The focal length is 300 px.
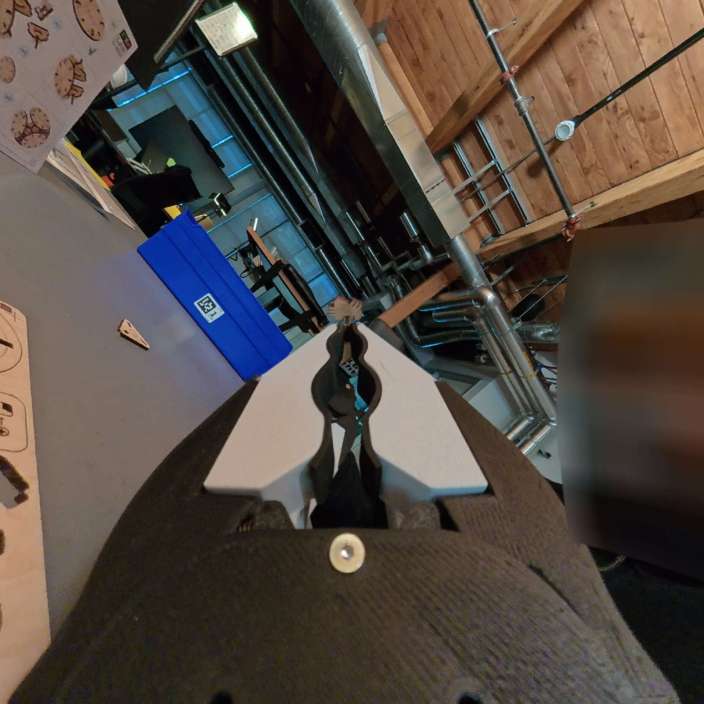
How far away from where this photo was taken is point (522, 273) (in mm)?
3340

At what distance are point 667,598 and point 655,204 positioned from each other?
248.3 centimetres

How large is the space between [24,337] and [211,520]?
0.14 metres

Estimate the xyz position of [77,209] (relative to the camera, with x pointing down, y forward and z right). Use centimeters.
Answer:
(-16.1, 33.4, -31.0)

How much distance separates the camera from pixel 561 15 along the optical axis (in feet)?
5.79

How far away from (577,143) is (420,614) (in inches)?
125.79

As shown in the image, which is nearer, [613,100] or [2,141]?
[2,141]

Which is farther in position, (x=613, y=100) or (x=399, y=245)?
(x=399, y=245)

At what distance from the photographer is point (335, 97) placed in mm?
3625

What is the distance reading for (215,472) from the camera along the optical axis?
0.220ft

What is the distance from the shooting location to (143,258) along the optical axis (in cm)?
46.2

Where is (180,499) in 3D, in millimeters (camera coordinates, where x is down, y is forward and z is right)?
(31, 62, -36)

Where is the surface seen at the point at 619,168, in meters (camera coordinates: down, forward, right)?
(-1.317, 2.116, 1.919)

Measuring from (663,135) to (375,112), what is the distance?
6.557ft

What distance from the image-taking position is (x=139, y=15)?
30.7 cm

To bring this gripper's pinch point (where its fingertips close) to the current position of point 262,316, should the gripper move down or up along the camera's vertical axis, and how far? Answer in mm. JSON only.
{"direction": "up", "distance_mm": 45}

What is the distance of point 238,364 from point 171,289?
15.7 cm

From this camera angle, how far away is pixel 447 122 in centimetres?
253.6

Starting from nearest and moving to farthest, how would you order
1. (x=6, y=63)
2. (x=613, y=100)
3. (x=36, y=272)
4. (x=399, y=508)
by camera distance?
(x=399, y=508)
(x=36, y=272)
(x=6, y=63)
(x=613, y=100)

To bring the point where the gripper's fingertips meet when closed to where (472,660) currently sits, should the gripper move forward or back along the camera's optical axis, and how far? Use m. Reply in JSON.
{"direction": "back", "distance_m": 0.113}

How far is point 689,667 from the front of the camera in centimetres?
19.2

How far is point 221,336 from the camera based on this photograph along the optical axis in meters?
0.49

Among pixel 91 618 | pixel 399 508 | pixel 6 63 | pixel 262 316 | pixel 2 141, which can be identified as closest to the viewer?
pixel 91 618

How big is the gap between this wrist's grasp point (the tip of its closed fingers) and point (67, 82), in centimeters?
36.3

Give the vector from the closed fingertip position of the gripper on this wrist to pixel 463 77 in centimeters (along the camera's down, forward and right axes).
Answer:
(-239.3, 244.1, 98.1)

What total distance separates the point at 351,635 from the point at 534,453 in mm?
3539

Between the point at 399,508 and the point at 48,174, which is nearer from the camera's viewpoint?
the point at 399,508
